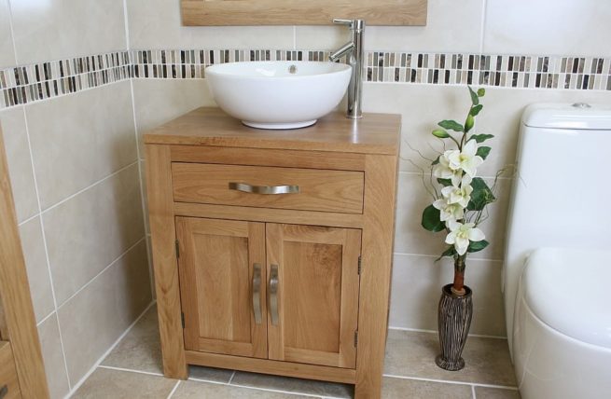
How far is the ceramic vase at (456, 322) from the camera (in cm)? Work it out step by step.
Edges: (452, 283), (448, 370)
Actual span ≈ 26.6 cm
Apparent span = sqrt((452 - 448)^2 + (370 - 283)^2) = 87 px
Focal length ≈ 570 px
Distance from the camera = focal length * actual span / apparent span = 570 * 26.6 / 87 = 174.3 cm
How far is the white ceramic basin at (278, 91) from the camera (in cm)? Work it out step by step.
Edges: (205, 80), (350, 80)
Actual span ≈ 36.4 cm
Apparent span = 350 - 205 = 145 px
Distance from the camera = focal length * actual span / apparent span = 570 * 36.4 / 145 = 143.1 cm
